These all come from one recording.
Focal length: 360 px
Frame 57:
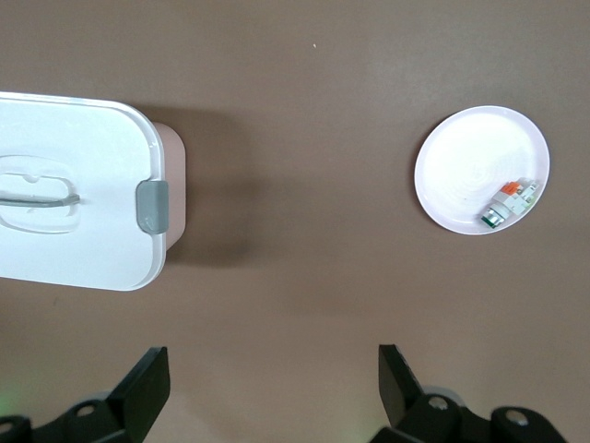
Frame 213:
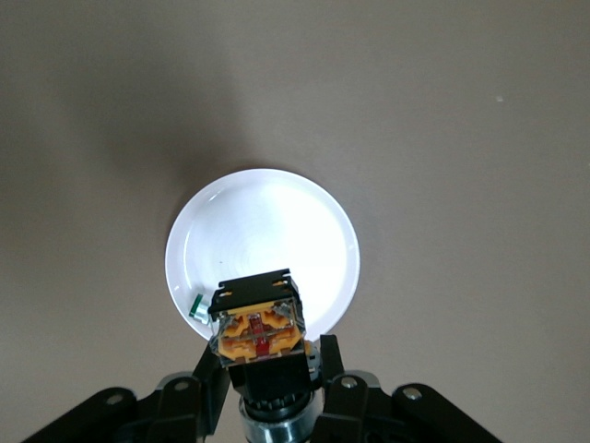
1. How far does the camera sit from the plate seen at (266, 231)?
350 millimetres from the camera.
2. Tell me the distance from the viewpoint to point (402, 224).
About 365 millimetres from the camera.
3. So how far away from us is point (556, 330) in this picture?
404 millimetres, roughly.
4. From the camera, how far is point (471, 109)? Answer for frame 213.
351 millimetres from the camera.
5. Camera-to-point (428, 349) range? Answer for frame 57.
It's 603 millimetres away.
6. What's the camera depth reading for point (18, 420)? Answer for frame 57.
About 99 millimetres from the camera.
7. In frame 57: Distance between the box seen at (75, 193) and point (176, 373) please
The distance is about 401 millimetres.
